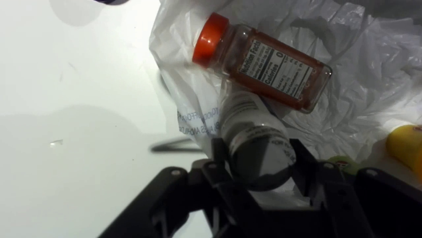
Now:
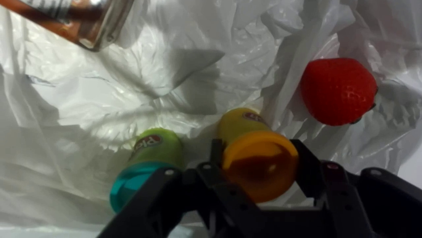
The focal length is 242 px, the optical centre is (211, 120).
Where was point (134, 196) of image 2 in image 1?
on the gripper
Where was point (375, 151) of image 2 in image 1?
out of view
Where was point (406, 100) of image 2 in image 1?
out of view
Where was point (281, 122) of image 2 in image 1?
out of view
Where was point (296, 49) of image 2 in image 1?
out of view
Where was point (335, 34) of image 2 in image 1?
out of view
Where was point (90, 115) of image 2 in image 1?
hidden
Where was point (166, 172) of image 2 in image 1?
on the gripper
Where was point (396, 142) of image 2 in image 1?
out of view
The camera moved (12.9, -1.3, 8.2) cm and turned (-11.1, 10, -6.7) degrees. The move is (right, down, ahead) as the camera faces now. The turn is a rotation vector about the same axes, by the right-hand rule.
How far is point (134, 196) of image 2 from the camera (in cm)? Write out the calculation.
Same point in image 1: it moves with the camera, so can't triangulate
Depth ≈ 10.1 cm
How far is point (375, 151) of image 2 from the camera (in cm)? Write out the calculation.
Same point in image 1: out of view, so can't triangulate
Depth ≈ 16.5 cm
